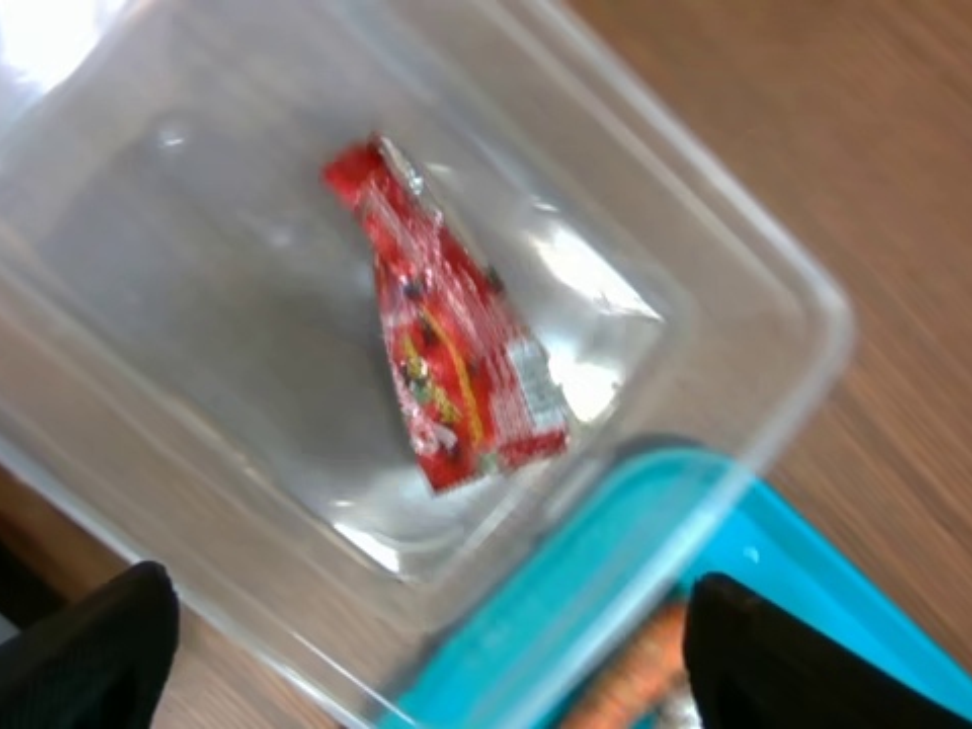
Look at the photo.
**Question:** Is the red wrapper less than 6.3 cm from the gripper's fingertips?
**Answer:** no

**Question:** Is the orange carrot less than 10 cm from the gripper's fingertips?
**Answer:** no

